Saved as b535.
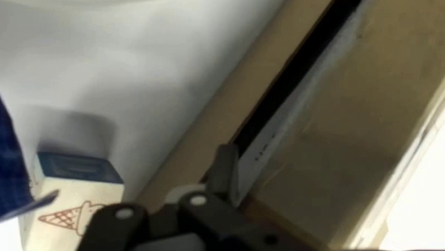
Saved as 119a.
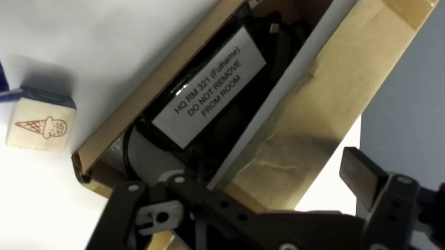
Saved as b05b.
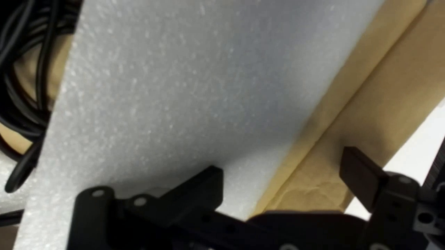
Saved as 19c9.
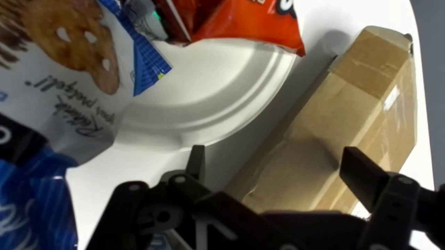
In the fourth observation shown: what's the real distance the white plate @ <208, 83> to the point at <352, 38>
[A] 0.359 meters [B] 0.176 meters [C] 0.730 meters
[B] 0.176 meters
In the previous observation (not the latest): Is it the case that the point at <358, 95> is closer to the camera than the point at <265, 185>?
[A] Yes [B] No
[A] Yes
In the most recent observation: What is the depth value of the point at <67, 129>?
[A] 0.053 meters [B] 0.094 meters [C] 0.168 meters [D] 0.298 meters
[B] 0.094 meters
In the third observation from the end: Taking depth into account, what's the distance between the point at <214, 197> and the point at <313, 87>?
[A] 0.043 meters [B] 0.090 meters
[B] 0.090 meters
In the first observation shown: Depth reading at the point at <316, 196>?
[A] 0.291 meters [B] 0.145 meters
[B] 0.145 meters
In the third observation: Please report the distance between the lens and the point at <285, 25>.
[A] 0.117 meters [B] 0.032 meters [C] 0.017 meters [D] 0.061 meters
[A] 0.117 meters
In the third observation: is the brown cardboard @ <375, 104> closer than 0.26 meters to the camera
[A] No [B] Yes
[B] Yes
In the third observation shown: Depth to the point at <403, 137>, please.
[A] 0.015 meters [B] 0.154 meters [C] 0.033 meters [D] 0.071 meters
[B] 0.154 meters
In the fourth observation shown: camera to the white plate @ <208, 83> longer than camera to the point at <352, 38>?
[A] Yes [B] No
[B] No
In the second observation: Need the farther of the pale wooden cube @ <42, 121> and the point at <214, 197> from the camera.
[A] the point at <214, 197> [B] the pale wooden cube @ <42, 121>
[B] the pale wooden cube @ <42, 121>
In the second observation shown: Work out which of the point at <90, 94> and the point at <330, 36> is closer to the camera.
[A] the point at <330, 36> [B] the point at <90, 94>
[A] the point at <330, 36>
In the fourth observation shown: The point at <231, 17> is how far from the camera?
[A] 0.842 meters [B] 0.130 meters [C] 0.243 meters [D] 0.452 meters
[B] 0.130 meters
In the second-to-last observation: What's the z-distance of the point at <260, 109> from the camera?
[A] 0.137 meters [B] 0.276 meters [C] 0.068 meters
[A] 0.137 meters
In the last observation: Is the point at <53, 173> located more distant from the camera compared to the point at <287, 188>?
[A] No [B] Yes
[A] No
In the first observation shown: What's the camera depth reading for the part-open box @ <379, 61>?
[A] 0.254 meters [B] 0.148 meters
[B] 0.148 meters
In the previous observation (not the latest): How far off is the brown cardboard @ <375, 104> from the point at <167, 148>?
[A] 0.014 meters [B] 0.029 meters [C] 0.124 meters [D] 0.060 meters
[C] 0.124 meters
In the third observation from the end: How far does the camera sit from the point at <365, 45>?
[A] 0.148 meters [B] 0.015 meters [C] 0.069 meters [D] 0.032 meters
[A] 0.148 meters
